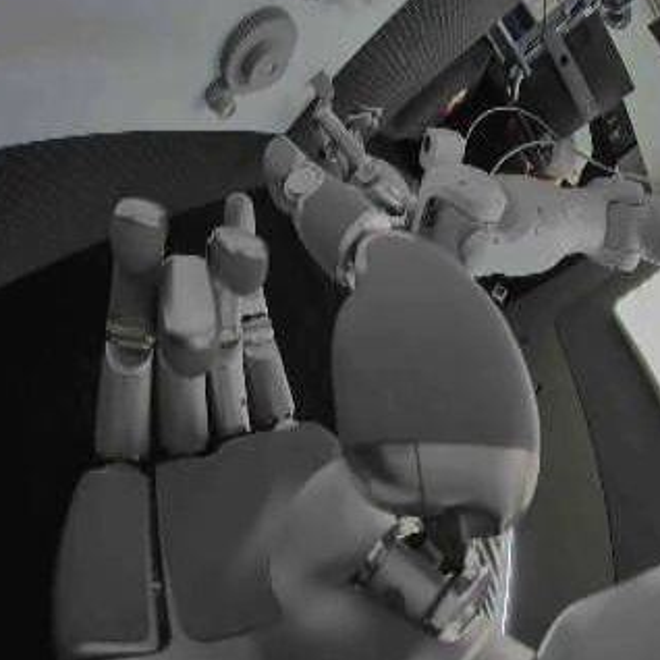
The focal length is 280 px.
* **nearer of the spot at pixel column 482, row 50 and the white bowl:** white bowl not visible
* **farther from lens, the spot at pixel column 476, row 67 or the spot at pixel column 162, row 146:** the spot at pixel column 476, row 67
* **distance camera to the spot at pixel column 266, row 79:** 0.165m
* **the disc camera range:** 0.138m
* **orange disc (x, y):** not in frame
